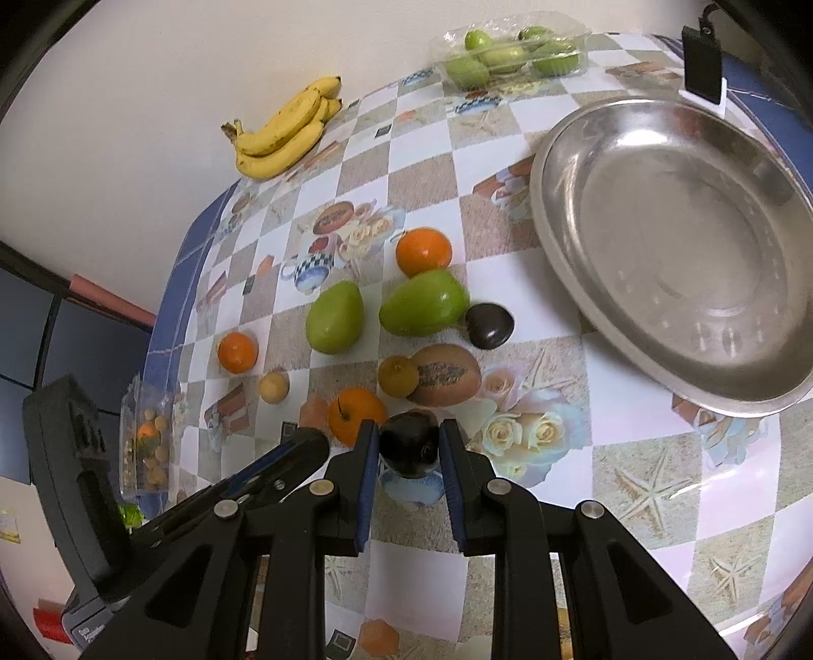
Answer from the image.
**Question:** In top-left-origin pixel coordinates, would checking whether the y of the small round brown fruit at [396, 372] is below the y of the orange at [421, 248] numerically return true?
**Answer:** No

**Question:** To hide the part of the shiny round steel tray at [661, 262], which half of the photo should you cover, the right or left?
**Answer:** Right

**Question:** Suppose the right side of the image were blacked out. Would the part of the shiny round steel tray at [661, 262] be hidden?
**Answer:** Yes

